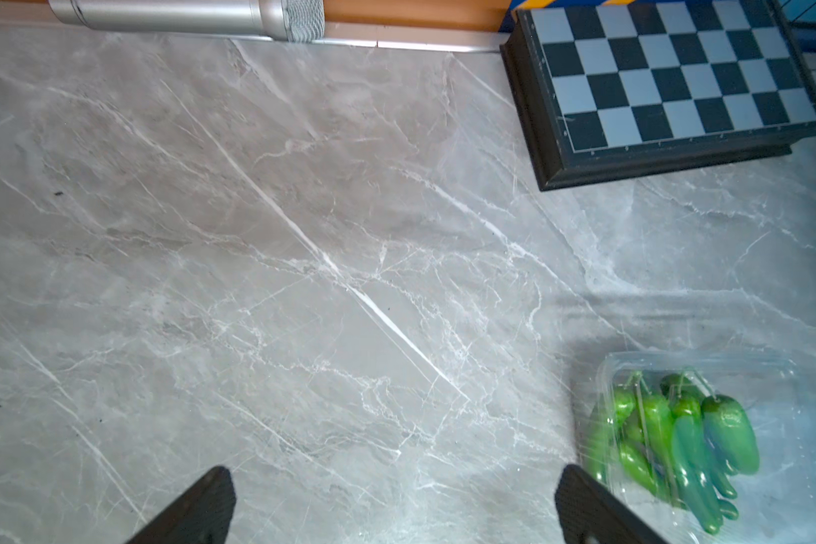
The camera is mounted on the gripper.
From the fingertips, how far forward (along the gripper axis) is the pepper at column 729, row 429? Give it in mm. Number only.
109
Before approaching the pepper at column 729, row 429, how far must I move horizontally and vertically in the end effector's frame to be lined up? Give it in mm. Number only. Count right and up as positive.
(234, -99)
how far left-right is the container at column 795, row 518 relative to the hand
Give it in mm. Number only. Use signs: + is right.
356
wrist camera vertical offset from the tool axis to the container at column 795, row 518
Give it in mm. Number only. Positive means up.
-215
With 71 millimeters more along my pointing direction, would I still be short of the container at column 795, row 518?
Yes.
